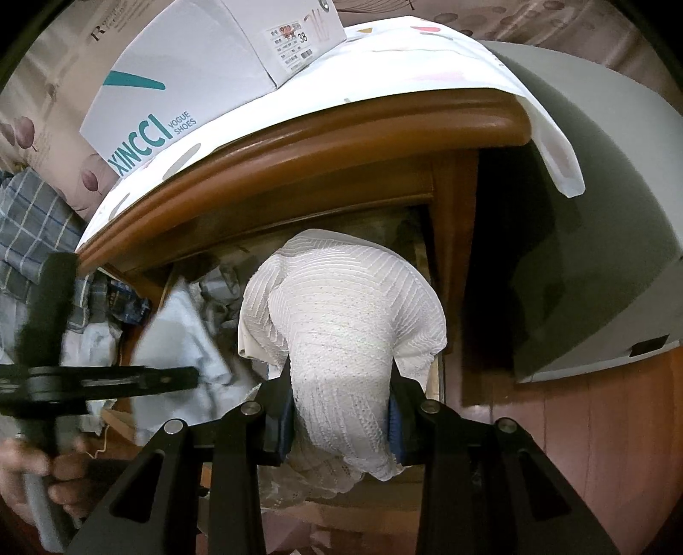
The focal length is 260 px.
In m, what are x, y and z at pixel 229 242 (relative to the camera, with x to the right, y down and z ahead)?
(-0.100, -0.043, 0.218)

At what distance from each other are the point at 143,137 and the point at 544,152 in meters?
0.32

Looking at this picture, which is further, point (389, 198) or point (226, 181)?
point (389, 198)

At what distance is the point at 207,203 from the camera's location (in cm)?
12.5

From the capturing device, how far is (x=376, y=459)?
0.277 ft

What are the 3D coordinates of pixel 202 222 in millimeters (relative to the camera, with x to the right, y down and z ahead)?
(-111, -55, 186)

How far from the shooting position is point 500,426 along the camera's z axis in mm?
62

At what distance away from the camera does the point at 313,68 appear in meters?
0.14

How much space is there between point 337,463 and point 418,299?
0.08 meters

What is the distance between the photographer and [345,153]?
0.10m

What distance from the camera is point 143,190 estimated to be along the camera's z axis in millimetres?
138

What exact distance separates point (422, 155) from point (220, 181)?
0.11 meters

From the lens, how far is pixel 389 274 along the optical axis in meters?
0.12

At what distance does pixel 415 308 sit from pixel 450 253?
4.47 inches

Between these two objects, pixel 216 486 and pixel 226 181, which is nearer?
pixel 216 486

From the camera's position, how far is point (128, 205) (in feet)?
0.46

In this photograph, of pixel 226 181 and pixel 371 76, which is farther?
pixel 226 181
